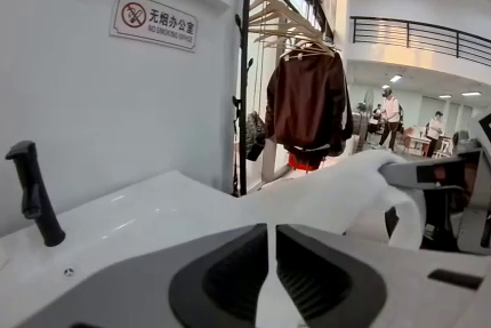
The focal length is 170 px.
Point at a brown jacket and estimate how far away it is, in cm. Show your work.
Position in the image: (307, 109)
Endpoints: (307, 149), (312, 56)
Apparent size = √((312 − 307)² + (149 − 56)²) = 93 px
Real size ≈ 63.9 cm
Depth = focal length × real size ÷ apparent size = 170 × 63.9 ÷ 93 = 116.8 cm
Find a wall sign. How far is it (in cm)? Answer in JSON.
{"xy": [139, 17], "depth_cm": 30.7}
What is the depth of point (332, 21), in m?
3.267
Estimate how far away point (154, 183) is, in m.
0.401
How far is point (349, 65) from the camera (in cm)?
457.1
